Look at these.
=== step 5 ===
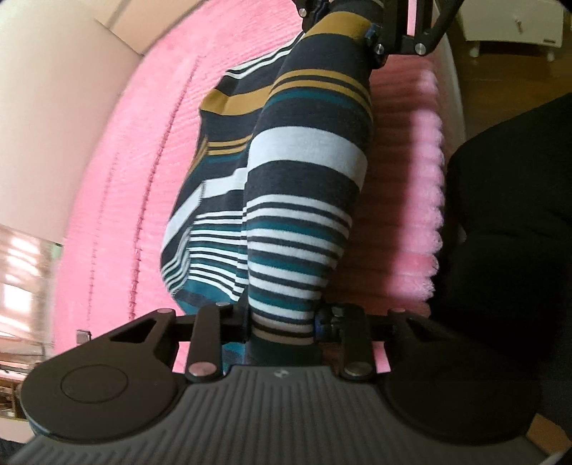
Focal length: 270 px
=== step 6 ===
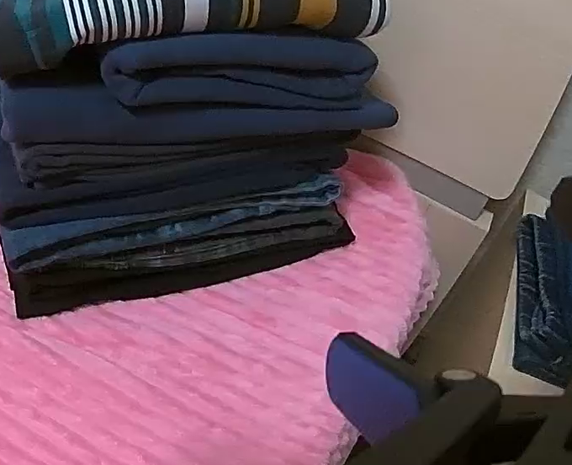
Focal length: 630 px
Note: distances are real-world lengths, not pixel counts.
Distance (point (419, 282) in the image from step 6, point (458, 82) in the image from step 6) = 22 centimetres
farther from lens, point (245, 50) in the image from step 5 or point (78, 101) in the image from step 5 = point (78, 101) in the image from step 5
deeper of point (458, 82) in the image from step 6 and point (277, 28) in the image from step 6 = point (458, 82) in the image from step 6
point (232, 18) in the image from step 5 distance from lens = 50 centimetres
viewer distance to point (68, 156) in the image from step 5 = 103 centimetres
